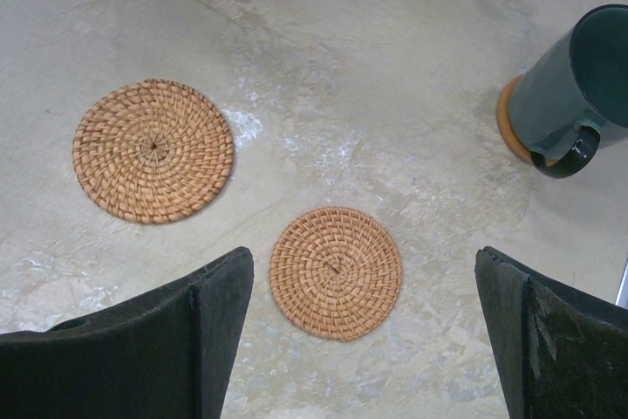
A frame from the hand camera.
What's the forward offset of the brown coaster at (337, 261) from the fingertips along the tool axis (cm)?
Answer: About 6.9 cm along the axis.
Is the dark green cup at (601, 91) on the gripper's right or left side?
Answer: The dark green cup at (601, 91)? right.
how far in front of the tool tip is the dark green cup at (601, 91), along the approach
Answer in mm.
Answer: Approx. 198 mm.
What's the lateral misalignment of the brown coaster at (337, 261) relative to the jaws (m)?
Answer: That's 0.022 m left.
